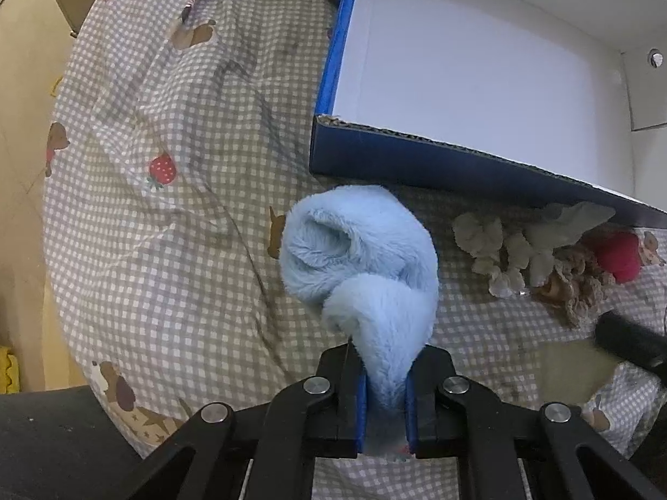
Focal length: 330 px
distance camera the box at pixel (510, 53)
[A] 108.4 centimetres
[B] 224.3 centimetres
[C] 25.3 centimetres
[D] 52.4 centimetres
C
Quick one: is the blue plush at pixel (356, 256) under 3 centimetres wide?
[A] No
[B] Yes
A
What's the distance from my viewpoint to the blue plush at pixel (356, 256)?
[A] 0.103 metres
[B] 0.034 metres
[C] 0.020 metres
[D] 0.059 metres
A
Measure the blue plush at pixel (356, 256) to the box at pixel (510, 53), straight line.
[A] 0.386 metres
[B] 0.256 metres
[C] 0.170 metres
B
